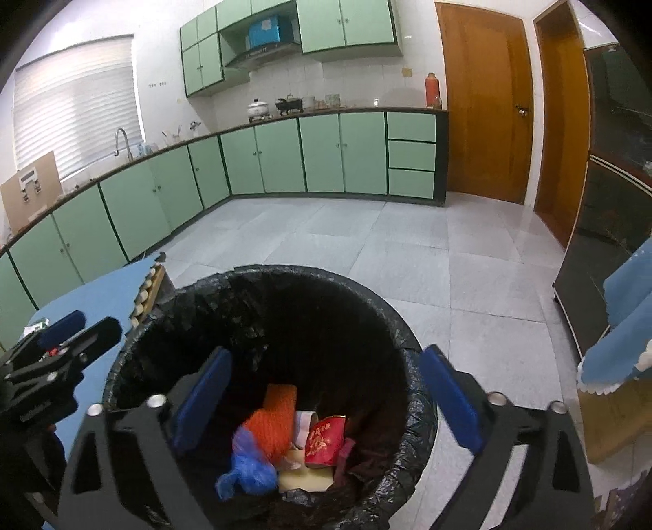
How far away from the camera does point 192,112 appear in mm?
2221

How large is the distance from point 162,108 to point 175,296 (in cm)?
292.2

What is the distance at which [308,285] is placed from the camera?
0.316 m

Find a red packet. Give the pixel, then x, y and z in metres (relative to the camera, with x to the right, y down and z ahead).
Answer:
(327, 442), at (0.000, 0.239, 0.307)

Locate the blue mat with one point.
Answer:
(93, 297)

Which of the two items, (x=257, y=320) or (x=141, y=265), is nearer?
(x=257, y=320)

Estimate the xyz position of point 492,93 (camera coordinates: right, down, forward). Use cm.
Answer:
(154.0, -170.7, 146.0)

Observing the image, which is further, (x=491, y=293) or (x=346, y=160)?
(x=346, y=160)

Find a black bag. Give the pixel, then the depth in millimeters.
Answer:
(260, 272), 324 millimeters

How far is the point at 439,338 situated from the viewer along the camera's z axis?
2.793 feet

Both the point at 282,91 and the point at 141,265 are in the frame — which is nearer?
the point at 141,265

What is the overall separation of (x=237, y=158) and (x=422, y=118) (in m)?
1.790

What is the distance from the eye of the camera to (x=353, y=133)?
1.747 m

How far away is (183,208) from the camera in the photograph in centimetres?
197.5

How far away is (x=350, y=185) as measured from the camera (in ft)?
6.673

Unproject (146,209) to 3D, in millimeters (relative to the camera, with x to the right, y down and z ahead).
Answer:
(-1469, -551, 1595)

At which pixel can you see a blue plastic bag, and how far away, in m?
(247, 469), 0.240 m

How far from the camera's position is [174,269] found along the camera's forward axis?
1.452 metres

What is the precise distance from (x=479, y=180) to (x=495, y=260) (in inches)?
51.98

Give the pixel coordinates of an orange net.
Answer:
[273,424]

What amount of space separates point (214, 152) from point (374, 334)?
263.1 cm

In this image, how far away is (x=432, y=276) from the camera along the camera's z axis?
3.750ft
